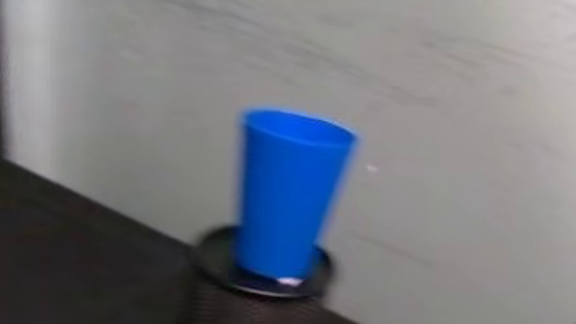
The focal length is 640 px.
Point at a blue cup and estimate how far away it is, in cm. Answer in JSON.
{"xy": [296, 154], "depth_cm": 31.9}
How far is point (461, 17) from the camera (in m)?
0.689
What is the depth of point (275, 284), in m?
0.346
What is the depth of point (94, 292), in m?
0.466
